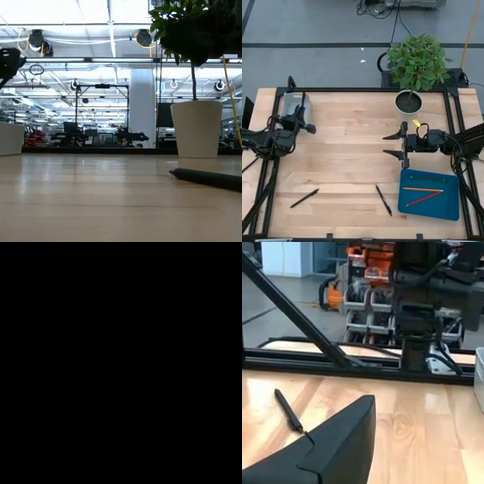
Estimate depth: pixel column 323, row 354.
a: 1.42 m b: 0.68 m c: 2.94 m
Answer:
b
Relative to pixel column 292, row 447, how far back does pixel column 337, row 255 sit?
a: 5.32 m b: 9.63 m
Answer:
a
Estimate the distance from the camera to pixel column 297, row 311.
a: 0.07 m b: 0.61 m c: 0.14 m d: 0.29 m
Answer:
b
Checking: how far is pixel column 346, row 315 from my camera right now?
a: 2.42 m b: 1.15 m c: 0.26 m d: 0.55 m
Answer:
a
Range to pixel column 255, row 272?
a: 0.59 m b: 0.40 m c: 1.30 m d: 0.88 m
Answer:
a
What distance separates pixel column 340, row 459 from the camera?
a: 0.01 m b: 0.04 m c: 0.07 m d: 0.02 m
Answer:
c
Please compute the straight-line distance between pixel column 297, row 311 and pixel column 292, row 447.
a: 0.26 m b: 0.12 m c: 0.05 m d: 0.56 m
Answer:
d
Pixel column 323, row 354 and pixel column 337, row 255: distance?
a: 5.05 m b: 9.45 m c: 17.69 m
Answer:
a
